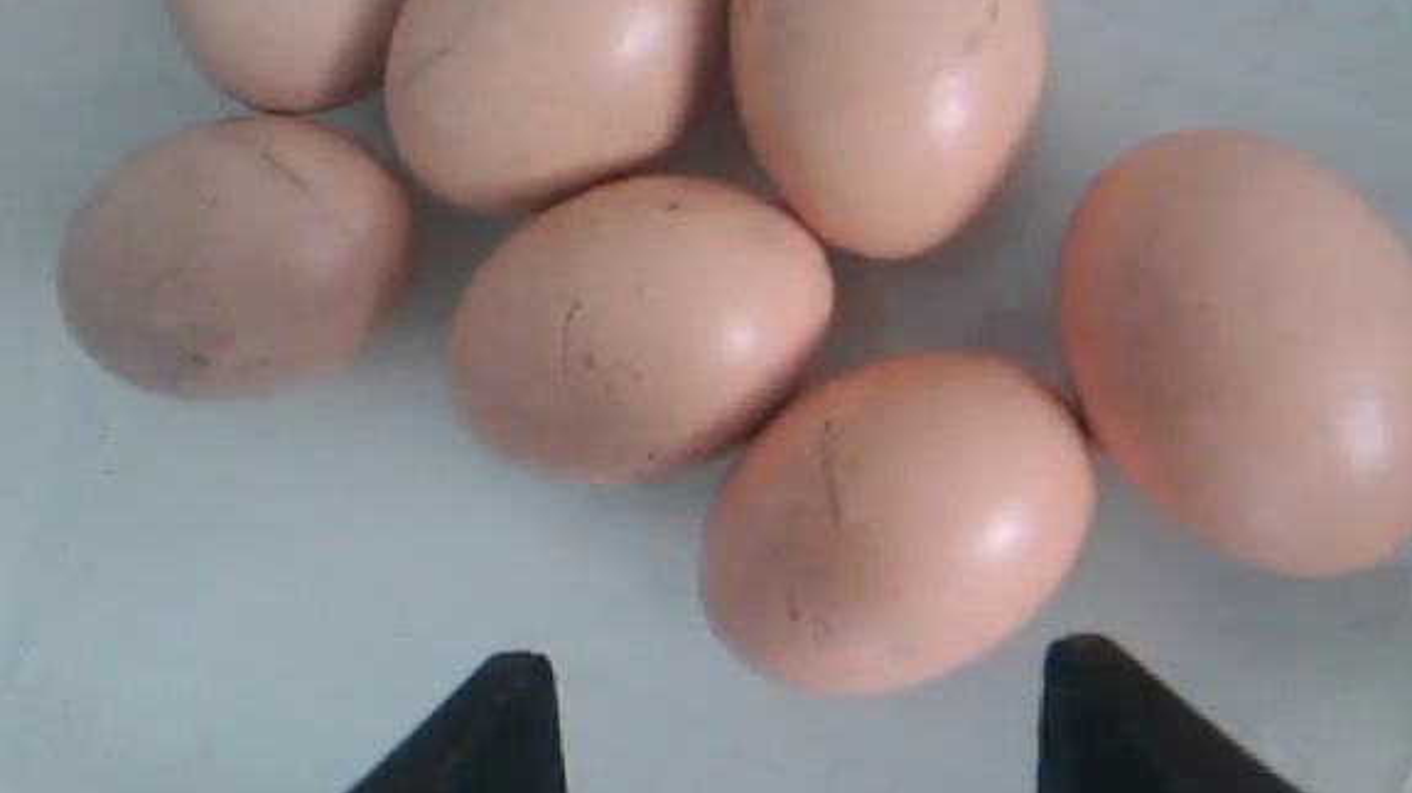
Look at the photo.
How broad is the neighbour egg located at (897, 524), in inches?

2.2 inches

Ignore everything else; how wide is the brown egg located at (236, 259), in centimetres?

roughly 5.3 centimetres

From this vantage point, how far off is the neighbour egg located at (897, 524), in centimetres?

Somewhere near 14.9 centimetres.

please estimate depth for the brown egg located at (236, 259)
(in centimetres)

Around 17.5 centimetres.

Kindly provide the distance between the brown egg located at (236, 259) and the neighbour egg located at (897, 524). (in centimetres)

Straight line: 10.2 centimetres.

